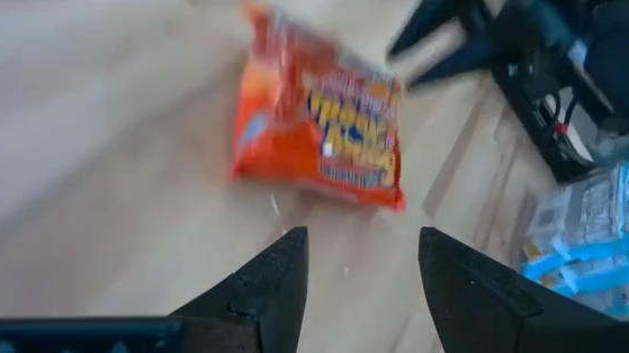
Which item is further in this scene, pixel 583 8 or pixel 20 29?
pixel 20 29

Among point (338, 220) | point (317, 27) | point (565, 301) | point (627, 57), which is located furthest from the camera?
point (317, 27)

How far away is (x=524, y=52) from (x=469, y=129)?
241mm

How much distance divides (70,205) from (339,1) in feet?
0.91

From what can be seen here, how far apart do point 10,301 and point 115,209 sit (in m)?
0.06

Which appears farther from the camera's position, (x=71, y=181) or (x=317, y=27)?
(x=317, y=27)

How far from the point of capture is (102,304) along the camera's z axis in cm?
17.6

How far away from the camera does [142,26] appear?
22.4 cm

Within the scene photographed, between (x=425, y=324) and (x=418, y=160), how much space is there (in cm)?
14.7

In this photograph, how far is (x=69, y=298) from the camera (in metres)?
0.17

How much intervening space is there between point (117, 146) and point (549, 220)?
0.42 meters

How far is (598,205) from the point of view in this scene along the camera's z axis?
353mm

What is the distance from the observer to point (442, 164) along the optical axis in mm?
366

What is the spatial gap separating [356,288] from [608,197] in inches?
11.27

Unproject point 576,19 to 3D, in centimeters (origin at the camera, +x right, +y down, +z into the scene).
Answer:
(12.6, -7.5, 16.7)

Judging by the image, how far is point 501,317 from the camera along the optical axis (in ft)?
0.20

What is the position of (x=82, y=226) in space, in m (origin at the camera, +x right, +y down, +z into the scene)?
(-0.112, 0.024, 0.180)

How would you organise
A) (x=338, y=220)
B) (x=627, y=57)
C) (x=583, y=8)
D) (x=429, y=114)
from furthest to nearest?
(x=429, y=114)
(x=338, y=220)
(x=583, y=8)
(x=627, y=57)

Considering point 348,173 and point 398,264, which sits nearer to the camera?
point 348,173

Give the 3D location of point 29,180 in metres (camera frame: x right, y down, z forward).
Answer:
(-0.131, 0.002, 0.173)

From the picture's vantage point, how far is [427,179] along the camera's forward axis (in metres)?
0.34

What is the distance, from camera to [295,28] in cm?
24.3

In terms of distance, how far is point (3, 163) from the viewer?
17.0 cm
